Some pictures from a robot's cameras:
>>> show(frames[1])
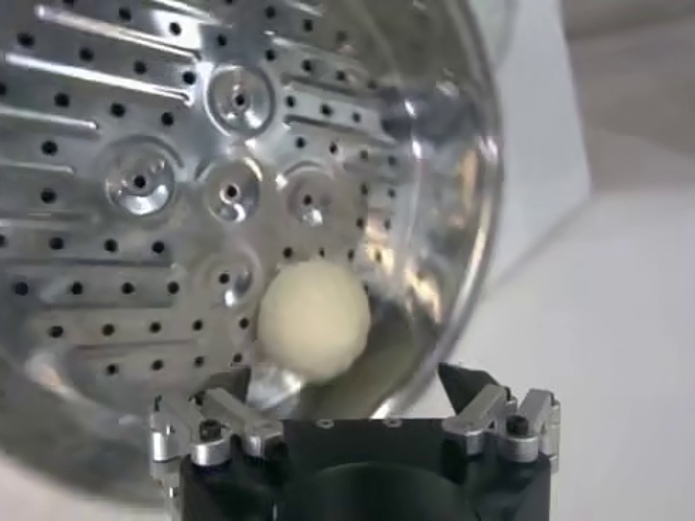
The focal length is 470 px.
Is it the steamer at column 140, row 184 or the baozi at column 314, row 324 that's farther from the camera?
the baozi
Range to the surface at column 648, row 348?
about 48.8 centimeters
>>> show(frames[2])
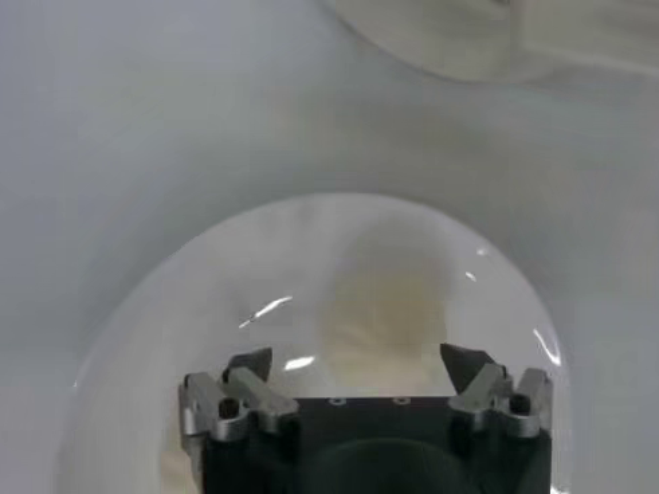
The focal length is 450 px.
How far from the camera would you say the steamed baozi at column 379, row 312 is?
about 28.4 centimeters
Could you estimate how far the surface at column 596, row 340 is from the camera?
about 33.6 centimeters
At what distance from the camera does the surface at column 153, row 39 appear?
about 26.2 centimeters
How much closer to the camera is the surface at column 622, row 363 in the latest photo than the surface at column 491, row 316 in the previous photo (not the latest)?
27.6 centimeters
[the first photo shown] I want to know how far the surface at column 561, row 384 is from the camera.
about 49.3 centimeters
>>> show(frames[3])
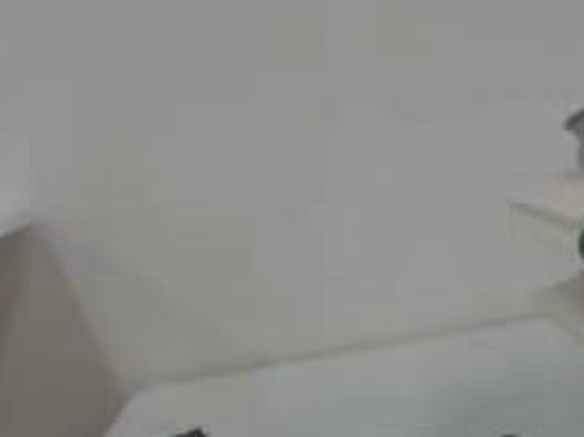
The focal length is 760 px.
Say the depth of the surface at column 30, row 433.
about 79.4 centimeters
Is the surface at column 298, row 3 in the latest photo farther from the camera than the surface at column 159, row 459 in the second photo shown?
yep
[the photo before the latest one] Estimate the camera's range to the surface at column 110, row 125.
about 25.6 centimeters
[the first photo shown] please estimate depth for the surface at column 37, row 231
about 22.0 centimeters
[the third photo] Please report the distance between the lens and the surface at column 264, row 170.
about 74.0 centimeters
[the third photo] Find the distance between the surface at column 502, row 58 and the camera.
about 71.0 centimeters
